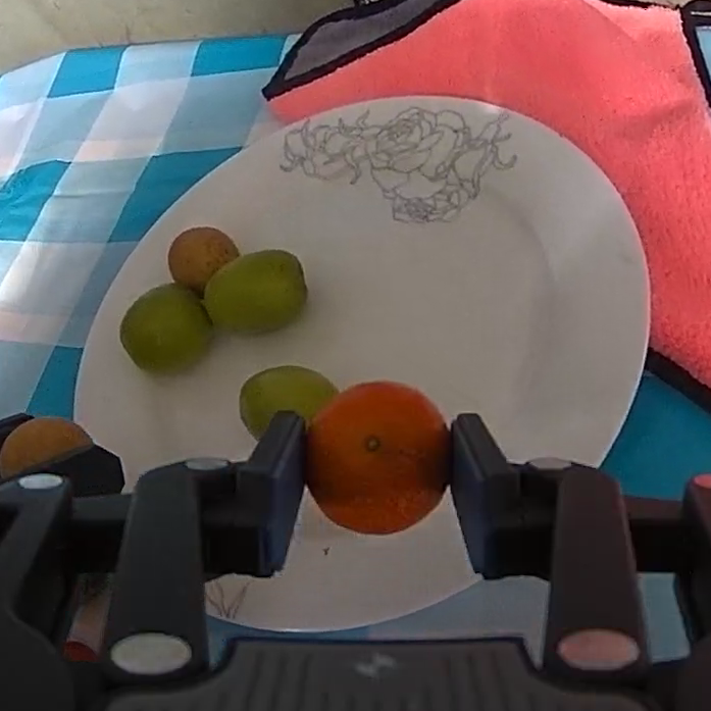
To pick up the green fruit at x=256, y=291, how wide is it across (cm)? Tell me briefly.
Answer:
Probably around 3.6 centimeters.
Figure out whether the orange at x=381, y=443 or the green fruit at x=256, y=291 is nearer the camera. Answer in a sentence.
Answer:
The orange sits closer.
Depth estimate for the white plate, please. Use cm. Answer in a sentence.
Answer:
That's 25.7 centimeters.
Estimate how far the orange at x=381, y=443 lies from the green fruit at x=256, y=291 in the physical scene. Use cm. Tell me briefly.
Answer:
About 13.2 centimeters apart.
